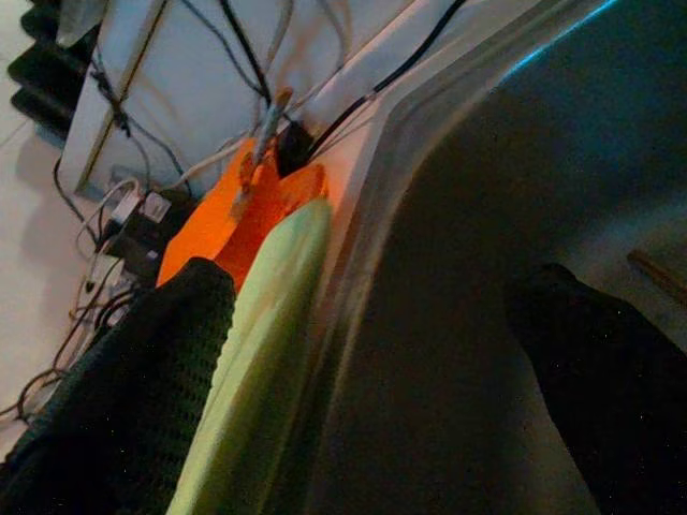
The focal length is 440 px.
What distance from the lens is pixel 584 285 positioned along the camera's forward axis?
0.088 metres

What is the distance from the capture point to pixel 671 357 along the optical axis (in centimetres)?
6.3

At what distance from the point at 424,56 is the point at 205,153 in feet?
1.059

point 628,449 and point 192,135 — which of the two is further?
point 192,135

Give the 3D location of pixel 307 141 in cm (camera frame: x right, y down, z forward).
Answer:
(-3.4, -11.8, 46.4)

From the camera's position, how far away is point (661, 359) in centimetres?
6.3

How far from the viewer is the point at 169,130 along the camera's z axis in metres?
0.540

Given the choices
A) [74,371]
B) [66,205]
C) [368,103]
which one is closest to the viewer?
[74,371]

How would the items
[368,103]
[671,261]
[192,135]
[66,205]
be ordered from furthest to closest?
1. [66,205]
2. [192,135]
3. [368,103]
4. [671,261]

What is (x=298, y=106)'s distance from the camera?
17.34 inches

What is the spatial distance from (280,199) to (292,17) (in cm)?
15.1

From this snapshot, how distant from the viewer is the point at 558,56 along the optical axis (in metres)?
0.241

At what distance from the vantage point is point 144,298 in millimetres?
78

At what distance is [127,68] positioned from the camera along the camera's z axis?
45.6cm

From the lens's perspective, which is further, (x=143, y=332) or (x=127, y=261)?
(x=127, y=261)

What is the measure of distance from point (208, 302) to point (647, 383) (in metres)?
0.075

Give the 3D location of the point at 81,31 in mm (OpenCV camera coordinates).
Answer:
(-226, -194, 385)

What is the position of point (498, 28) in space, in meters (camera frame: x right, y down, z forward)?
(0.113, -0.159, 0.307)

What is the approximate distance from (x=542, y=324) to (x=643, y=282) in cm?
28.2

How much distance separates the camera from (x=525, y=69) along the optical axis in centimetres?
25.3

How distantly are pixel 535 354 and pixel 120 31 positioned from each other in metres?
0.469

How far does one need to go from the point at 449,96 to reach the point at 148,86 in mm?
344

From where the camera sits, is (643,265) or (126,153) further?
(126,153)
